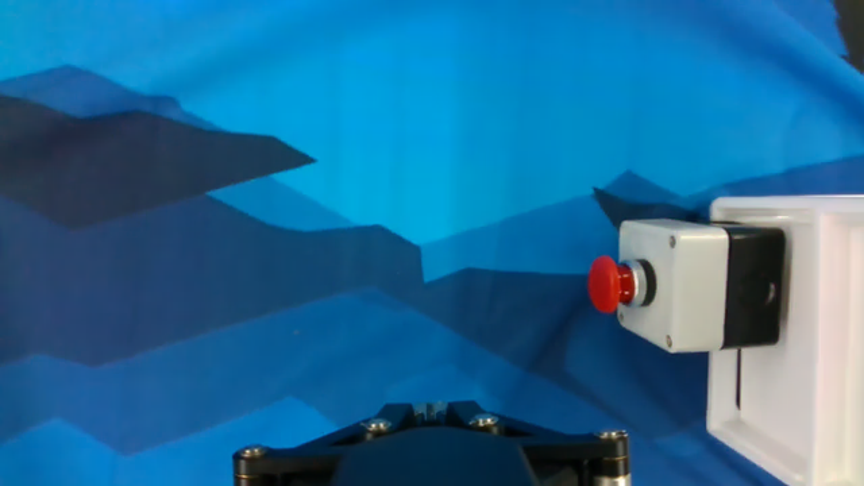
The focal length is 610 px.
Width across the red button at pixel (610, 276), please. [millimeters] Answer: 30 millimeters
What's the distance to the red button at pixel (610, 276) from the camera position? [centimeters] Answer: 36.6 centimeters
